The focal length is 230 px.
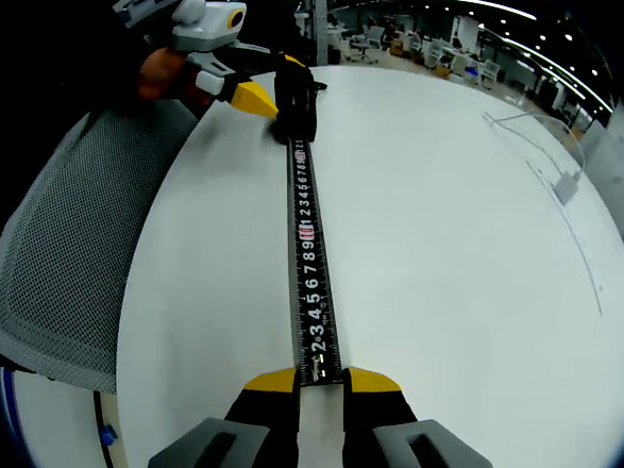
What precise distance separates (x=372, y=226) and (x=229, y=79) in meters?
0.189

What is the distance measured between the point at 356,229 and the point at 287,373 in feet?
0.390

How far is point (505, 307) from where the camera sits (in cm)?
12.4

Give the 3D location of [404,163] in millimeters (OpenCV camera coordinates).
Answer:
(97, -78, 218)

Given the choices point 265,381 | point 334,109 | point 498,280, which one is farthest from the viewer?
point 334,109

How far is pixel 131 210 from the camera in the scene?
0.213 meters

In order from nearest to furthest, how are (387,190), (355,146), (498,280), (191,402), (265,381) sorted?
(265,381)
(191,402)
(498,280)
(387,190)
(355,146)

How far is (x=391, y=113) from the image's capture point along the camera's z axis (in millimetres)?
286

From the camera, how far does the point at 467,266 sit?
0.486 ft

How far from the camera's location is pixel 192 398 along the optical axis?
0.107 metres

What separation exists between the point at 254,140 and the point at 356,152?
0.420ft

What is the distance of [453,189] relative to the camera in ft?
0.640

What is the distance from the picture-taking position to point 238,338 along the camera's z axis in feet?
0.432

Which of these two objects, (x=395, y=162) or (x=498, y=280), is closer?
(x=498, y=280)

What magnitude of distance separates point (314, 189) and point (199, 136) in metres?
0.243

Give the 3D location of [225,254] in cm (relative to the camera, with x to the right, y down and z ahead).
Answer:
(-6.8, 1.5, 16.9)

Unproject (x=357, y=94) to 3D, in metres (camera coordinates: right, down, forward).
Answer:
(0.075, -0.246, 0.332)

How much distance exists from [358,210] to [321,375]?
131 mm

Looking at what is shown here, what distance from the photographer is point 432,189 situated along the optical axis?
0.195 metres

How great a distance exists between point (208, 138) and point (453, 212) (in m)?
0.323

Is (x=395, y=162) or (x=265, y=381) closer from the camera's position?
(x=265, y=381)

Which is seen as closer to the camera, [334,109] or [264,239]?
[264,239]

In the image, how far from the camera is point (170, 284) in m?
0.157
